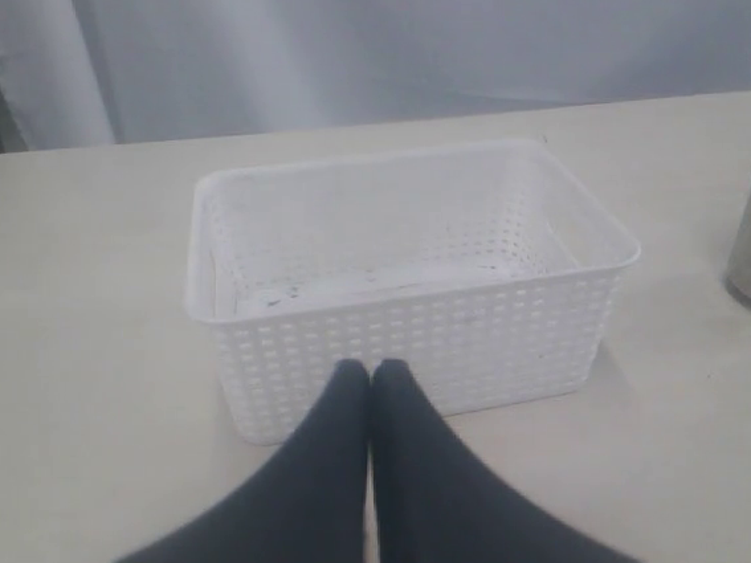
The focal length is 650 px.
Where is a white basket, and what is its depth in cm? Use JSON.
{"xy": [417, 337], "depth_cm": 30.4}
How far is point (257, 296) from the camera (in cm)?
43.8
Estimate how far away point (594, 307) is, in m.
0.316
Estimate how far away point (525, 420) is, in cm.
34.4
